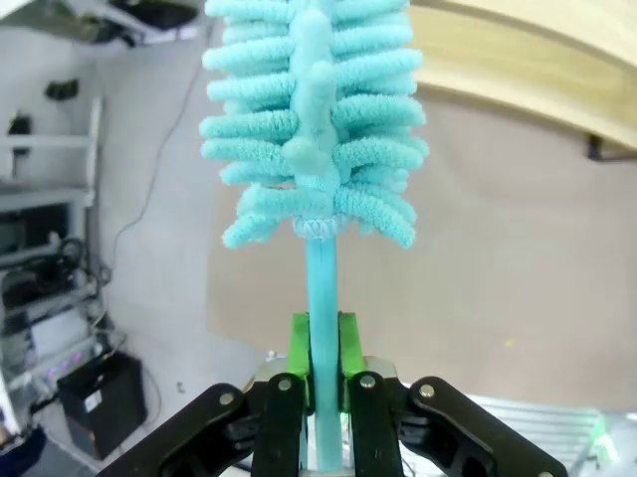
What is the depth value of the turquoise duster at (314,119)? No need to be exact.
The depth is 10 centimetres.

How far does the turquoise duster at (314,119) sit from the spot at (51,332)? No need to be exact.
It's about 202 centimetres.

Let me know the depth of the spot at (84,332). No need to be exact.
Close to 170 centimetres.

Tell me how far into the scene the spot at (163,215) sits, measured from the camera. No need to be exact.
159 centimetres from the camera.

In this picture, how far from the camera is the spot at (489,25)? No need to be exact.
Around 30 centimetres.

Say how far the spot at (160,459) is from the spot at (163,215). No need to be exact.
Best guess: 168 centimetres.

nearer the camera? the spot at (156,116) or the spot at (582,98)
That's the spot at (582,98).

